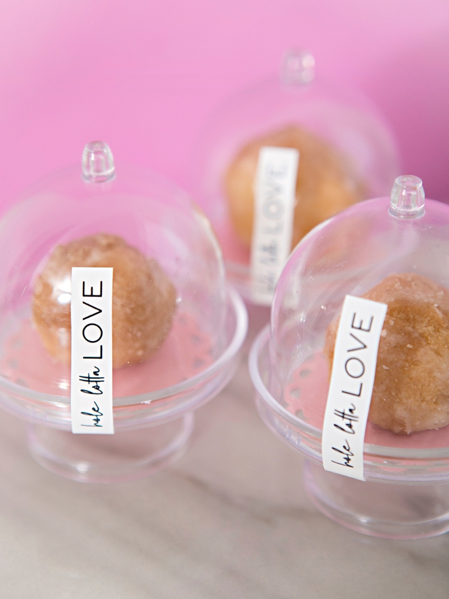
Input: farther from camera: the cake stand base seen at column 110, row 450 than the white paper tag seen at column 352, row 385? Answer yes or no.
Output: Yes
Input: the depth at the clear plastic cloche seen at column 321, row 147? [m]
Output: I'd estimate 0.352 m.
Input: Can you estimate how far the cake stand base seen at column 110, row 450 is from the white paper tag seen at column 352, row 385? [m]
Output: That's roughly 0.088 m.
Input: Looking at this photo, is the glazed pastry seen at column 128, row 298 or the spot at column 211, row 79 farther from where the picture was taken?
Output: the spot at column 211, row 79
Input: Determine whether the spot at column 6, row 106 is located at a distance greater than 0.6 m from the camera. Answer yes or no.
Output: No
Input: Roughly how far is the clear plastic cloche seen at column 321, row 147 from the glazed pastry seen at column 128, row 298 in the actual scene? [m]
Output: It comes to 0.106 m.
